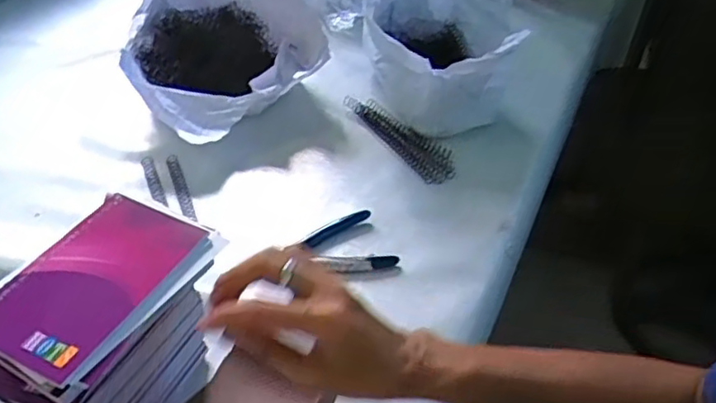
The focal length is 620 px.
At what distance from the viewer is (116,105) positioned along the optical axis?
2.411 ft

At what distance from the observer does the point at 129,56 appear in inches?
26.49

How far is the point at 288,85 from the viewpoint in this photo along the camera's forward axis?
77.4 cm

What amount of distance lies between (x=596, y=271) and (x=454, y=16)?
3.919 ft

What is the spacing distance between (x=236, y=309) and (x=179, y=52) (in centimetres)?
46.4

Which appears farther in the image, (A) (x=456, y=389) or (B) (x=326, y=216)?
(B) (x=326, y=216)

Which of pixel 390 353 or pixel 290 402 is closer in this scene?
pixel 390 353

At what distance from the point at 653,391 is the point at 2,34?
0.979m

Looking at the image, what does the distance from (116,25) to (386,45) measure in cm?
43.3

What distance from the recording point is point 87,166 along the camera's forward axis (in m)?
0.670

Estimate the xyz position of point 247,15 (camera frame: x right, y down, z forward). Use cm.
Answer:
(-14.0, -23.6, 78.6)

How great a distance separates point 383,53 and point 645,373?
43.3 cm

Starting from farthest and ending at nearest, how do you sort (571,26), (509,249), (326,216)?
(571,26), (326,216), (509,249)

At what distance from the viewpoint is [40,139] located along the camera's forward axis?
734mm

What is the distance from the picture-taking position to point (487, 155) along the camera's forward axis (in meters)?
0.706

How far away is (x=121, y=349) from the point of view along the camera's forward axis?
0.354 metres

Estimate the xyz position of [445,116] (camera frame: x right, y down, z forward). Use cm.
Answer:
(10.1, -9.8, 71.5)

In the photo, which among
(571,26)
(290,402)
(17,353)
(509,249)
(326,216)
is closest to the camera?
(17,353)

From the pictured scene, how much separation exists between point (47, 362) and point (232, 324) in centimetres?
10.1

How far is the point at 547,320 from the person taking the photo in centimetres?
176.4

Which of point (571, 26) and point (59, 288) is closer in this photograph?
point (59, 288)

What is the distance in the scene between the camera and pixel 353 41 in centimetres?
86.3

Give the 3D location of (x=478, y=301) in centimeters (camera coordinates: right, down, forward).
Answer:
(10.8, 9.0, 55.7)
